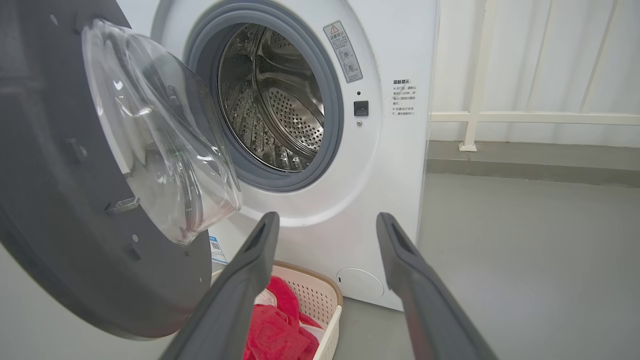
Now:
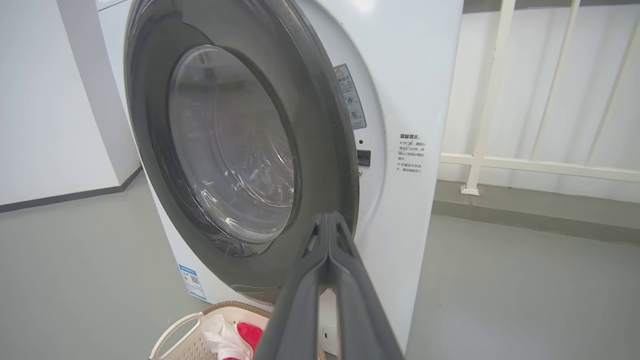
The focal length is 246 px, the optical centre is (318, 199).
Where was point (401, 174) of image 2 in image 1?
[396, 118]
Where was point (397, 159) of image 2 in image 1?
[392, 104]
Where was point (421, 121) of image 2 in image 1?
[411, 66]
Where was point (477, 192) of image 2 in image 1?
[475, 148]
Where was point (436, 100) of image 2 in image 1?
[423, 45]
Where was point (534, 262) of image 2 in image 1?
[530, 207]
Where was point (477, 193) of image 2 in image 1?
[475, 149]
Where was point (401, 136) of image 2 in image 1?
[394, 82]
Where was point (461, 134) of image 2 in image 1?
[457, 92]
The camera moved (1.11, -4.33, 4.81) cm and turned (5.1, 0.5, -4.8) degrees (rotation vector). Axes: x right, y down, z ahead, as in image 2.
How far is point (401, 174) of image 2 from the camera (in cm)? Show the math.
Match in image 1: (396, 118)
Lens distortion: small
Without the rotation = (396, 118) rotated by (-5.1, -0.5, 4.8) degrees = (397, 148)
Disparity in y = 148 - 174 = -26 px
Pixels from centre = 148 - 199 = -51 px
Depth = (focal length × move down - pixels from centre × move ahead) / disparity = (246 × (-4.33) - (-51) × 4.81) / (-26) = (-1065.18 - (-245.31)) / (-26) = -819.87 / (-26) = 31.5 cm
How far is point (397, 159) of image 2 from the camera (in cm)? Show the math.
Match in image 1: (392, 104)
Lens distortion: small
Without the rotation = (392, 104) rotated by (-5.1, -0.5, 4.8) degrees = (394, 135)
Disparity in y = 135 - 159 = -24 px
Pixels from centre = 135 - 199 = -64 px
Depth = (focal length × move down - pixels from centre × move ahead) / disparity = (246 × (-4.33) - (-64) × 4.81) / (-24) = (-1065.18 - (-307.84)) / (-24) = -757.34 / (-24) = 31.6 cm
